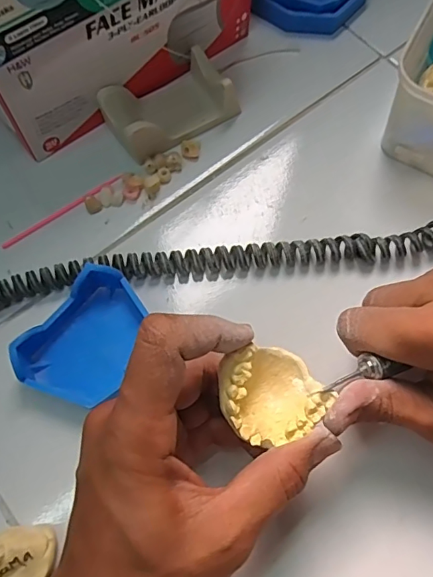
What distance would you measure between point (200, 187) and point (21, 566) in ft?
0.817

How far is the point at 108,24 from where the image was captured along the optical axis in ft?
0.947

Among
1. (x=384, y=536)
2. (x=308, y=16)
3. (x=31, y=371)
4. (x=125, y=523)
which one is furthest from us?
(x=308, y=16)

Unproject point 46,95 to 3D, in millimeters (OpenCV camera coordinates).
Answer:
(-107, -121, 300)

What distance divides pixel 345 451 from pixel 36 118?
280 millimetres

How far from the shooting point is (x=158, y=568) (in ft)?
0.604

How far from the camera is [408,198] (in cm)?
33.3

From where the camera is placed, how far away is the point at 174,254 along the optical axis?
30.4cm

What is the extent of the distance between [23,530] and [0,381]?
8.5 centimetres

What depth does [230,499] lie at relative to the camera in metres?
0.200

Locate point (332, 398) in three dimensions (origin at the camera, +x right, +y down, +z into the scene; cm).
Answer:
(5.6, 5.3, 22.6)

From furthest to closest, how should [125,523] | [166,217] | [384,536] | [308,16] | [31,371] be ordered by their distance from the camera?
[308,16] → [166,217] → [31,371] → [384,536] → [125,523]

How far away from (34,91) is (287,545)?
30.0 cm

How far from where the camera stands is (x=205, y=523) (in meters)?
0.195

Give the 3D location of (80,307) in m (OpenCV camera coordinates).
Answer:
(-0.085, 0.012, 0.296)

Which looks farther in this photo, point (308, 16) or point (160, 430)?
point (308, 16)

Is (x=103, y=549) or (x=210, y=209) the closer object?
(x=103, y=549)

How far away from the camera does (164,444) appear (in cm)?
19.3

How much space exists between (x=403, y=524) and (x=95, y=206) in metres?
0.270

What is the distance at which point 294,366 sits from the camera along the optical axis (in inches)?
9.38

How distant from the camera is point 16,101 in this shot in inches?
11.40

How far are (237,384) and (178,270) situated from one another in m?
0.107
